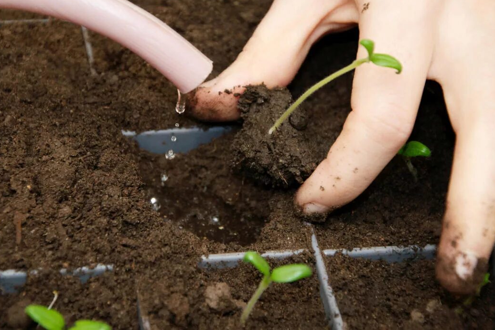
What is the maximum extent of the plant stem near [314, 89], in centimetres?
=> ~3.5 cm
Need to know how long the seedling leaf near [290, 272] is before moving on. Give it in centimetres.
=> ~1.1 cm
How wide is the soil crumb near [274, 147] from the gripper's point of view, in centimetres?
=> ~2.4 cm
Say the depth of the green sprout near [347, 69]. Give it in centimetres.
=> ~21.5 cm
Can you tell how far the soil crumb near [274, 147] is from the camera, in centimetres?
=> ~23.2 cm
